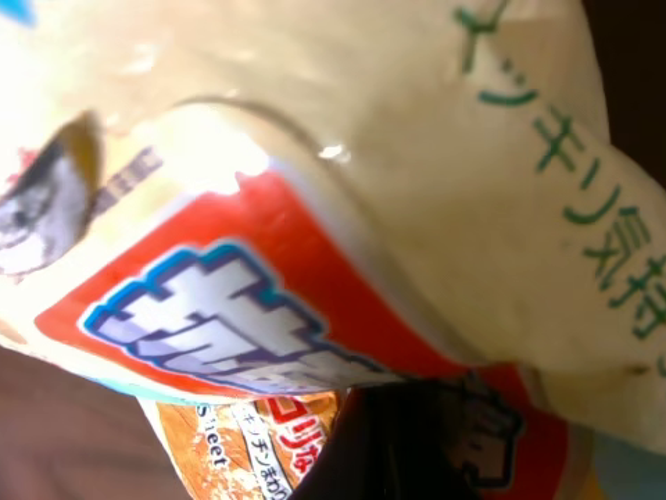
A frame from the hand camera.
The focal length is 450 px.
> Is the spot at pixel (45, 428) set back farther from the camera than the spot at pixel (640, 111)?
yes
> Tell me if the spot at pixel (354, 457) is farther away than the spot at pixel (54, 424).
no
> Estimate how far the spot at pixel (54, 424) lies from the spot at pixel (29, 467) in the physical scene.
4.5 centimeters
